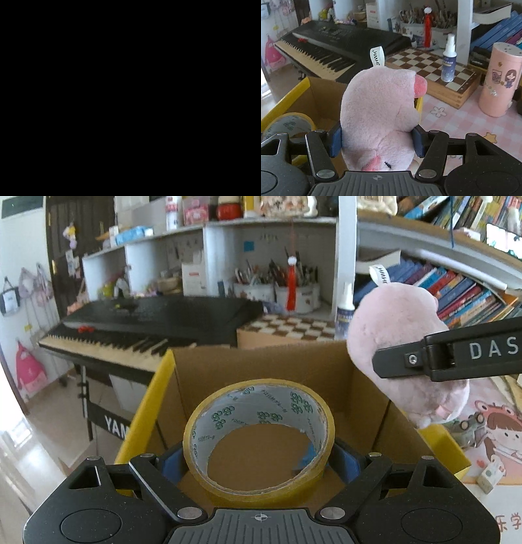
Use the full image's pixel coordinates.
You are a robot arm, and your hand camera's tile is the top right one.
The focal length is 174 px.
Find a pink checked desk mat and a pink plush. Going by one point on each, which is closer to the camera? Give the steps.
Pink checked desk mat: at (487, 125), depth ≈ 32.4 cm
Pink plush: at (380, 111), depth ≈ 11.4 cm
Compare the depths: 11.4 < 32.4
Closer to the camera: pink plush
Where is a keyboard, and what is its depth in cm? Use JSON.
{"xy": [336, 46], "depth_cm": 70.3}
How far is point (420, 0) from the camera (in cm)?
78.9
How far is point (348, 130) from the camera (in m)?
0.113
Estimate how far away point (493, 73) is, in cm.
31.1
